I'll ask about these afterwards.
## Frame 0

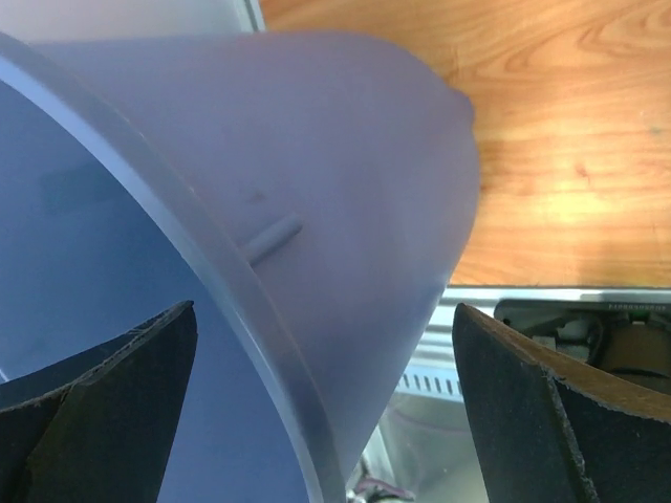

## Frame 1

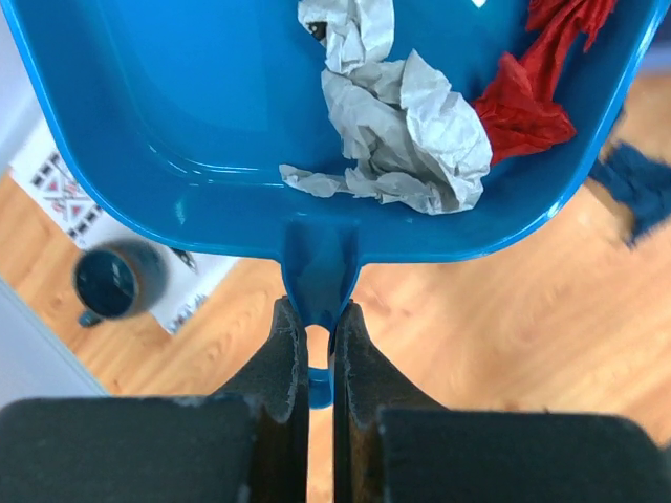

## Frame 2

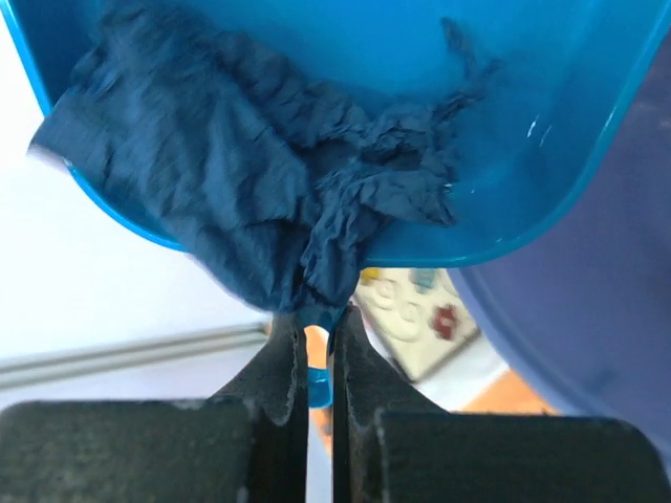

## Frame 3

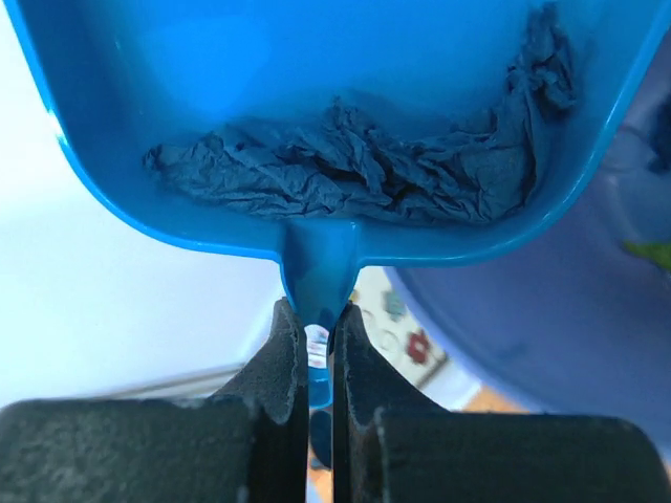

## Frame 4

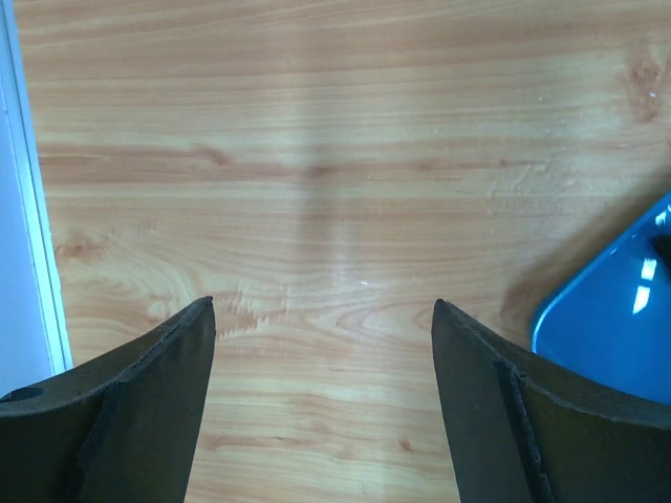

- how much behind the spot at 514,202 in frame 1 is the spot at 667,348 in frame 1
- about 0.313 m
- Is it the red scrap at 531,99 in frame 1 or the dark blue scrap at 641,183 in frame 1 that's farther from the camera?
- the dark blue scrap
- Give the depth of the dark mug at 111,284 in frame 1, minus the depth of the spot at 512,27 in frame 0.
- 0.190 m
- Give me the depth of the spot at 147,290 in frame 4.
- about 0.272 m
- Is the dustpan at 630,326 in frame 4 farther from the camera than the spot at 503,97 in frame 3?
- yes
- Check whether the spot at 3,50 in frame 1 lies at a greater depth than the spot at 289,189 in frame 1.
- yes
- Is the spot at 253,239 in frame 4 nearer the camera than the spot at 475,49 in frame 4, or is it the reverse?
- the spot at 475,49 in frame 4
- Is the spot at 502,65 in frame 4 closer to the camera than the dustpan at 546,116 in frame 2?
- no
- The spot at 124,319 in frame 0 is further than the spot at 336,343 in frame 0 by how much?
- about 0.172 m
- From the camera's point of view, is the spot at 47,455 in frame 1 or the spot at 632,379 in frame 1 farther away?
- the spot at 632,379 in frame 1
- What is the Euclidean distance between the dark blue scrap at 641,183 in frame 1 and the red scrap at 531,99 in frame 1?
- about 0.359 m
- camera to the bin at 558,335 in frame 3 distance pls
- about 0.209 m
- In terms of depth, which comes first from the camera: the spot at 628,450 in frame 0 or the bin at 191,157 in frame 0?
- the spot at 628,450 in frame 0
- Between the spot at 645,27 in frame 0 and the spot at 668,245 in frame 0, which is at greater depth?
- the spot at 668,245 in frame 0
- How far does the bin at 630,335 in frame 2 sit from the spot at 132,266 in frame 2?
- about 0.507 m
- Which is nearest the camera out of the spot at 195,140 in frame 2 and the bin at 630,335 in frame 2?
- the spot at 195,140 in frame 2
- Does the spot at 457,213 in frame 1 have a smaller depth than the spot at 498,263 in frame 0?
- yes
